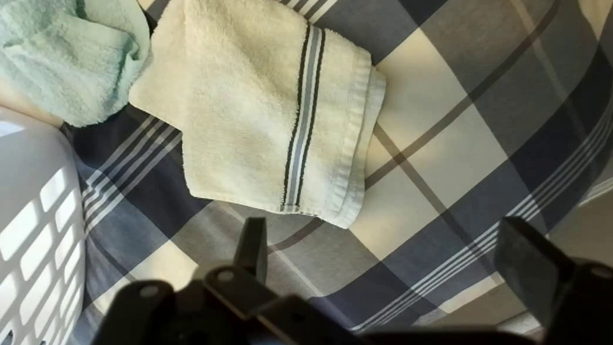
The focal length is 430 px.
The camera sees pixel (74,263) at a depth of 45.8 centimeters.
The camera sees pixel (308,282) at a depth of 47.9 centimeters.
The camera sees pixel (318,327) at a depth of 8.8 centimeters.
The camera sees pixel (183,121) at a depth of 38.5 centimeters.
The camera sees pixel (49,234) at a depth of 39.2 centimeters.
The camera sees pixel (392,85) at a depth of 36.7 centimeters.
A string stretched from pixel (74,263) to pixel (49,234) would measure 7.9 centimeters.
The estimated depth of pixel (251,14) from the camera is 34.1 centimeters.
